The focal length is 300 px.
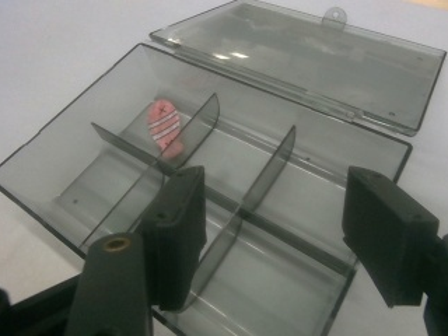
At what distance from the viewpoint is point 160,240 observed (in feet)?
0.237

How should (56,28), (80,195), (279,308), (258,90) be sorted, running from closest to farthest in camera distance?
(279,308) < (258,90) < (80,195) < (56,28)

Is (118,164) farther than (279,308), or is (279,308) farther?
(118,164)

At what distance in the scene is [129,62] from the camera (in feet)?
0.687

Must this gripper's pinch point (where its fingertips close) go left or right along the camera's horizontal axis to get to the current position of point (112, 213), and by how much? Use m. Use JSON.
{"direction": "left", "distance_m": 0.078}

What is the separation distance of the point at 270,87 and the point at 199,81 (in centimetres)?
5.8

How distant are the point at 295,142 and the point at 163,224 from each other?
0.137 m

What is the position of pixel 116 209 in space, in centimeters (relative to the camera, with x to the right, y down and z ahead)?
(-5.8, 2.3, 17.1)

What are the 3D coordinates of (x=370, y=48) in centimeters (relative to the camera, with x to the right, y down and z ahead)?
(11.6, -9.5, 23.2)

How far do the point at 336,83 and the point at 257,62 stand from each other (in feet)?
0.216

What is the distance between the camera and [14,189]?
0.598 ft

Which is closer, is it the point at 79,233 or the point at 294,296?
the point at 294,296

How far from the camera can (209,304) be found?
0.158 meters

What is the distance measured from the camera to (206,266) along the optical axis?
0.157m

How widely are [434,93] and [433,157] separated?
0.055 metres

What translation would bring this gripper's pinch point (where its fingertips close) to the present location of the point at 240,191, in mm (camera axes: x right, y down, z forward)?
(-8, 6, 77)

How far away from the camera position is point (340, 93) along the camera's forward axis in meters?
0.214

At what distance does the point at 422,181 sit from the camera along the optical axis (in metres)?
0.170

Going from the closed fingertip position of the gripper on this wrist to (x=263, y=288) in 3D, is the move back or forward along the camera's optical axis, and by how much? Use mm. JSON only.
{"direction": "forward", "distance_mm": 45}

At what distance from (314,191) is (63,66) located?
25.1cm

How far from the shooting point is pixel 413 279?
6.9 cm

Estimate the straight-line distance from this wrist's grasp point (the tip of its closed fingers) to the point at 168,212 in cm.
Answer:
4.7

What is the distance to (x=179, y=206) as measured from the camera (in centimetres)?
7.9

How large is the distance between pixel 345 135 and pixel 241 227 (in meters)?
0.077

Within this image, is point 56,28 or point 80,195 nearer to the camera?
point 80,195

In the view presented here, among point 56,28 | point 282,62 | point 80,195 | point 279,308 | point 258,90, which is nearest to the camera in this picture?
point 279,308

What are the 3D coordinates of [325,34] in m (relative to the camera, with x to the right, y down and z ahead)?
(0.085, -0.112, 0.249)
